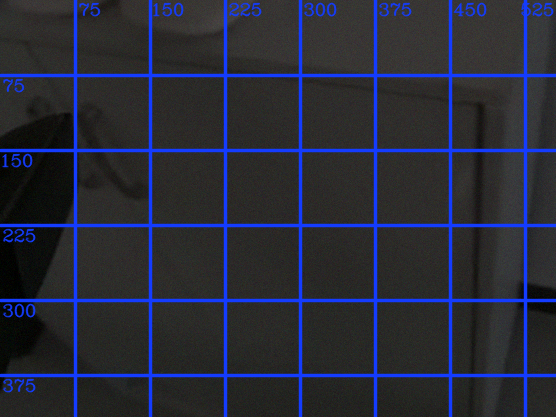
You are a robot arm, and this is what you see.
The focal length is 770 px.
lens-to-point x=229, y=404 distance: 95.5 cm.
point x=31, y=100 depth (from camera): 51.8 cm.
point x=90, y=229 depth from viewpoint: 66.5 cm.
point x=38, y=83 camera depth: 49.8 cm.
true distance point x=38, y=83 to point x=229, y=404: 56.6 cm.
